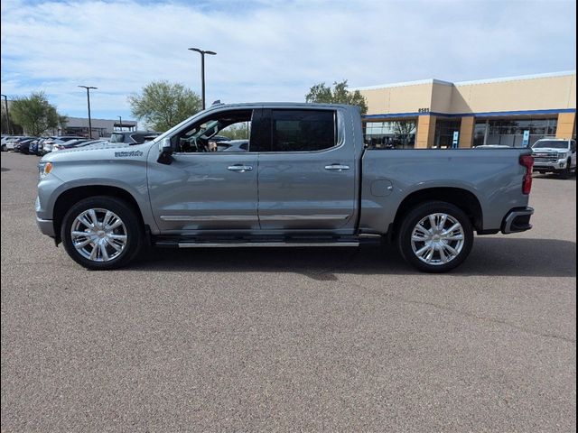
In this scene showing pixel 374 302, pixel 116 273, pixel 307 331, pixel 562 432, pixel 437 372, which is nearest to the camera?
pixel 562 432

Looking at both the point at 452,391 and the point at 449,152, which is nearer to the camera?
the point at 452,391

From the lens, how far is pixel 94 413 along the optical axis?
2531 millimetres

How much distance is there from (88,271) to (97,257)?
7.4 inches

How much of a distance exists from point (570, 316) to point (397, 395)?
229cm

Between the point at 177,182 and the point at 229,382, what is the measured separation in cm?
277

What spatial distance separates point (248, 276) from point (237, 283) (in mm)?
264

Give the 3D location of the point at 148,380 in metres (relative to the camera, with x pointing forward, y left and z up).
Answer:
(2.87, 0.92, -1.07)

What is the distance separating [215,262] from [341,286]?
1718 mm

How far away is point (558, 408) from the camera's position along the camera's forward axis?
2.66m

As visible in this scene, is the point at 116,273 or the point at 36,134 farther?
the point at 36,134

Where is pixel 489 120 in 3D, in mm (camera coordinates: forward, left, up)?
(40156, -18367, 8831)

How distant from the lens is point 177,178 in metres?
5.04

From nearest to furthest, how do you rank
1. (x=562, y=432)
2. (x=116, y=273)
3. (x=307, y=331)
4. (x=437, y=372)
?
(x=562, y=432), (x=437, y=372), (x=307, y=331), (x=116, y=273)

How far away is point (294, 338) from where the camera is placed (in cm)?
349

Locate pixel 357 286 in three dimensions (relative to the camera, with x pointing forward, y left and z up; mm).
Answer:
(4715, -735, -755)

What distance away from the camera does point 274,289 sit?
457 cm

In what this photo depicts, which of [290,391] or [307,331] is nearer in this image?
[290,391]

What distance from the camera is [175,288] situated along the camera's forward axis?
15.0ft

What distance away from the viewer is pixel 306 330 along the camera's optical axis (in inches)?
143

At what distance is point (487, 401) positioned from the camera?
271 cm

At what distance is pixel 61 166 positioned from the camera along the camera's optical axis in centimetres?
505

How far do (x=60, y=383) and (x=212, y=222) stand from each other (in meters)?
2.65
